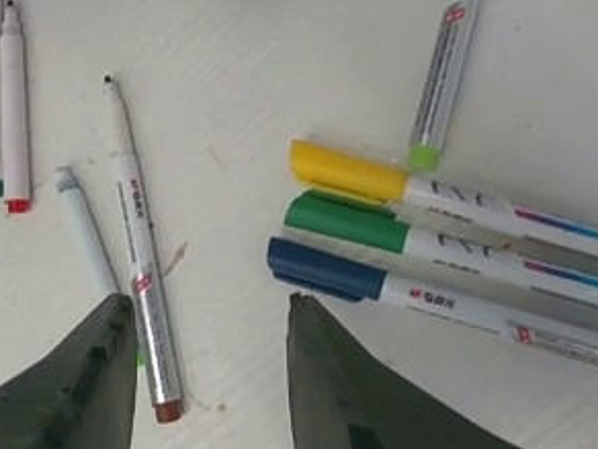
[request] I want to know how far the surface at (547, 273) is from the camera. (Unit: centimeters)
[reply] approx. 26.2 cm
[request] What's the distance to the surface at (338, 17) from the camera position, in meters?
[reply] approx. 0.289 m
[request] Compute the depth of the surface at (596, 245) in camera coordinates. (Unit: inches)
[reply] approx. 10.2 in
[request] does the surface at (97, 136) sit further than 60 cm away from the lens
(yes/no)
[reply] no
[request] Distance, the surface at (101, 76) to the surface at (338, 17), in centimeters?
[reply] approx. 9.4 cm
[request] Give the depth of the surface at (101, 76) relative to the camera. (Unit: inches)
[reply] approx. 12.0 in
